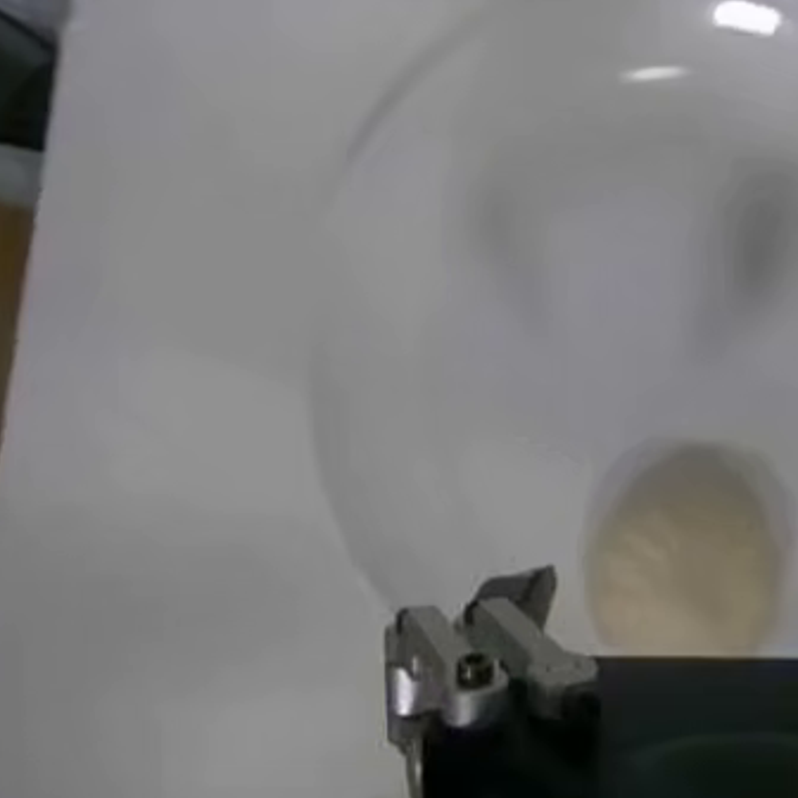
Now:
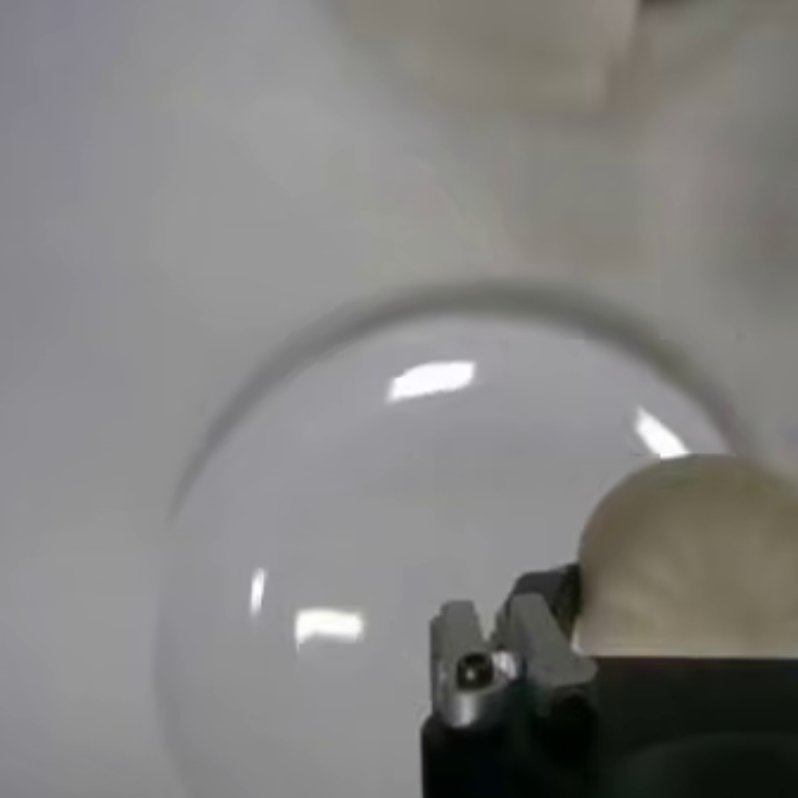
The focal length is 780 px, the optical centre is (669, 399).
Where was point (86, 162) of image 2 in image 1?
out of view
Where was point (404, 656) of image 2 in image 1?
[599, 416]
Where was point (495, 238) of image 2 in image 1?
out of view
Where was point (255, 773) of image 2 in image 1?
[418, 534]
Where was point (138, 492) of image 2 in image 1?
[297, 185]
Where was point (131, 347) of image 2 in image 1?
[294, 5]
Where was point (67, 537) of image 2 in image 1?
[216, 232]
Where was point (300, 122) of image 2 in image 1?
out of view
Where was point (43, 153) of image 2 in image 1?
out of view
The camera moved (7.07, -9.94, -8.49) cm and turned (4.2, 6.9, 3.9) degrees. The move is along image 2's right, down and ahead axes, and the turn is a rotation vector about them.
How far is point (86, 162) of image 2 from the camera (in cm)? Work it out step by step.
In image 1: out of view, so can't triangulate
Depth ≈ 38.8 cm
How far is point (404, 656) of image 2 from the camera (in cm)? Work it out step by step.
In image 1: (599, 416)
Lens distortion: small
Without the rotation = (599, 416) rotated by (-4.2, -6.9, -3.9) degrees = (506, 482)
Shift in y = 482 - 656 = -174 px
Pixels from centre = 482 - 399 = 83 px
Depth = (focal length × move down - pixels from centre × move ahead) / shift = (780 × (-9.94) - 83 × (-8.49)) / (-174) = (-7753.2 - (-704.67)) / (-174) = -7048.53 / (-174) = 40.5 cm
